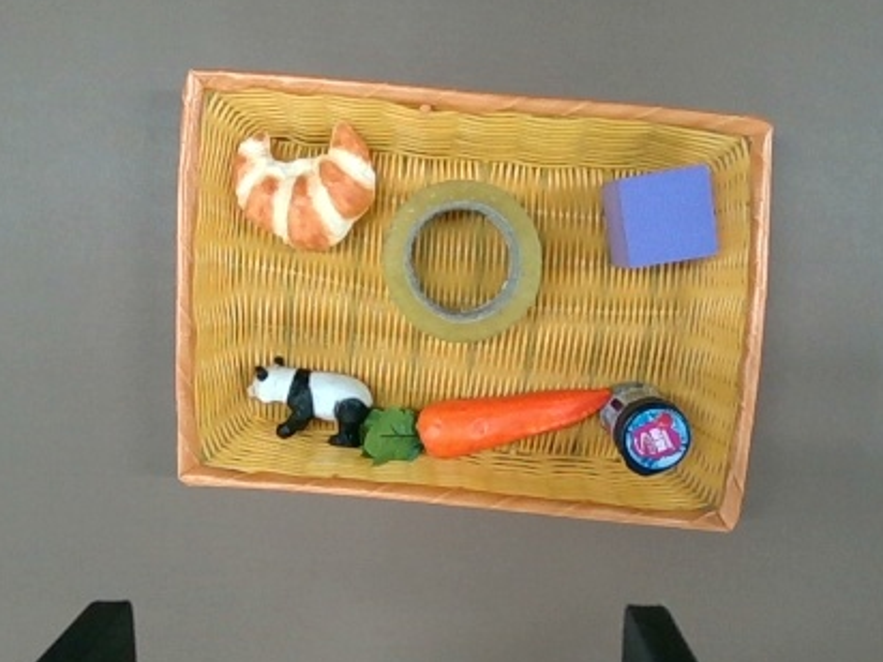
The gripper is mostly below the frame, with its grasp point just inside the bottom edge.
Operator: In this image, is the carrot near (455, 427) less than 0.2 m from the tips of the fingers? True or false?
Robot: False.
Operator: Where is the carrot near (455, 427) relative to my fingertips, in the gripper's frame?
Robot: Right: 0.027 m, down: 0.039 m, forward: 0.439 m.
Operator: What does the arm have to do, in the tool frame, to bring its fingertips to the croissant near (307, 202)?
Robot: Left: 0.076 m, up: 0.121 m, forward: 0.421 m.
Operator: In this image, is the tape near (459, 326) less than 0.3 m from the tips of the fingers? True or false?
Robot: False.
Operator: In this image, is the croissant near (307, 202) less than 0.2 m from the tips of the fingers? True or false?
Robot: False.
